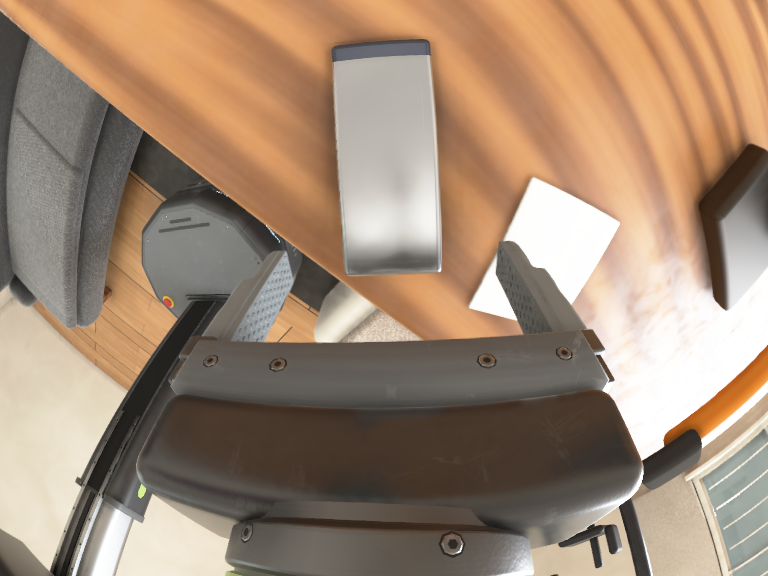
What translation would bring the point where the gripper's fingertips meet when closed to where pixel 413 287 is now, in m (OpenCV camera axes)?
(0.016, 0.014, 0.048)

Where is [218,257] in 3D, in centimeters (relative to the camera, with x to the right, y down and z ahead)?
(-45.7, -8.4, 78.5)

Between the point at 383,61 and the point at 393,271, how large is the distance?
10.7 centimetres

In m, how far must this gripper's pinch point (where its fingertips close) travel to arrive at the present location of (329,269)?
0.061

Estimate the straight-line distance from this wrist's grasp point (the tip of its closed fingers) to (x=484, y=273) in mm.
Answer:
75

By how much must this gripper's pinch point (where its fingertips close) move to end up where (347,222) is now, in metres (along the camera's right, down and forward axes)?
(-0.022, -0.018, -0.012)

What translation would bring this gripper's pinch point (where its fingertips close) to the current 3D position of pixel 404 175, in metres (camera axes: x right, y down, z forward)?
(0.006, -0.040, -0.020)

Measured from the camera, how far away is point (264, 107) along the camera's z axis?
0.484 feet

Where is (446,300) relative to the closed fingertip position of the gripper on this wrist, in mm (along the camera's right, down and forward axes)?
(39, 23, 53)

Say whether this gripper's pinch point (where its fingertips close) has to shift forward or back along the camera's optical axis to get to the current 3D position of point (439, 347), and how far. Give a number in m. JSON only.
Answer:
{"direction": "back", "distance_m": 0.088}

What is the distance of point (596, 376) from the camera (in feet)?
0.199

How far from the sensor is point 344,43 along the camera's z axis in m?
0.128

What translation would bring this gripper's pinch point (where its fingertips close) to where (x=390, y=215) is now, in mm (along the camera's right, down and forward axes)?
(-1, -21, -14)

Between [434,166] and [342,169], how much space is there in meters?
0.044

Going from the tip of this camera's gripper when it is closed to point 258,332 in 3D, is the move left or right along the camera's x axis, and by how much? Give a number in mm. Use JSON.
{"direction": "left", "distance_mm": 57}

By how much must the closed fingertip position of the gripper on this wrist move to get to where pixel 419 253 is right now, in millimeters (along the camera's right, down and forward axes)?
(13, -3, -9)

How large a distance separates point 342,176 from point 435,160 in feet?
0.149

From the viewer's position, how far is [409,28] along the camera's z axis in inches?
4.81

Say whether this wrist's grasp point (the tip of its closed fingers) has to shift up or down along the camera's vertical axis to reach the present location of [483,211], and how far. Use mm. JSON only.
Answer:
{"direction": "up", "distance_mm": 32}

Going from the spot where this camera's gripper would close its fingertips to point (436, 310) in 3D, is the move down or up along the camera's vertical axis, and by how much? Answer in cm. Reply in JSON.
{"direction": "down", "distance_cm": 3.0}
